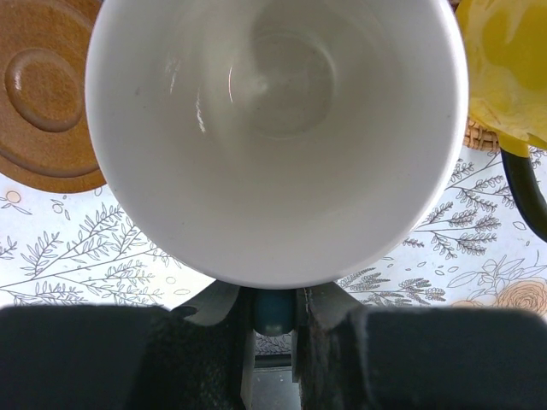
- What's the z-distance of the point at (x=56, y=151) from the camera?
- The point at (x=56, y=151) sits about 18.1 cm away.
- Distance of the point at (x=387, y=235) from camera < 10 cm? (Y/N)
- Y.
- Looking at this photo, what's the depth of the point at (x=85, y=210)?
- I'd say 20.4 cm.
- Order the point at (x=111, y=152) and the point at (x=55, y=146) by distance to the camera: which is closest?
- The closer one is the point at (x=111, y=152).
